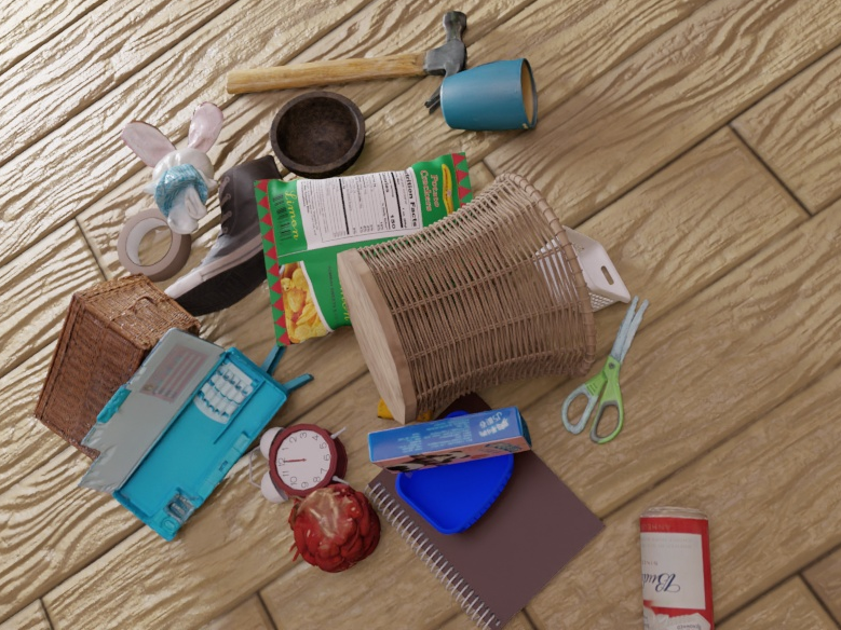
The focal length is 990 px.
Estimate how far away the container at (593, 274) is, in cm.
108.7
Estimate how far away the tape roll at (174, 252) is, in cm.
130.3
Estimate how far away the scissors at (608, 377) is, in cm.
109.5
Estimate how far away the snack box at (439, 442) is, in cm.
100.4
